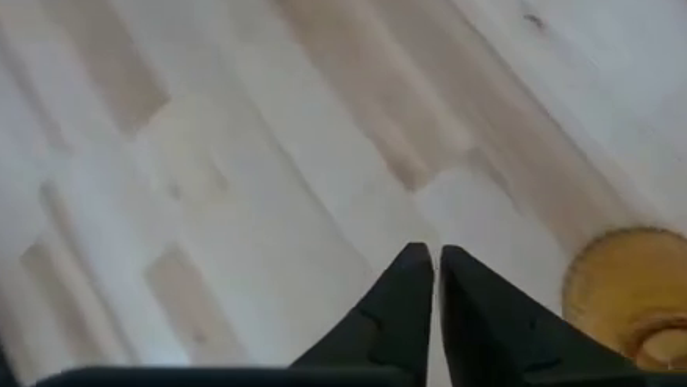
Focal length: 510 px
What planar nudge makes the fingers point straight at the ribbed amber holder @ [648, 303] in mm? A rough figure will do. Format: JSON Count right and up as positive. -> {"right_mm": 87, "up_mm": -55}
How far is the ribbed amber holder @ [648, 303] in front of your fingers, counting only the gripper's forward direction in mm? A rough figure will do. Format: JSON -> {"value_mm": 67}
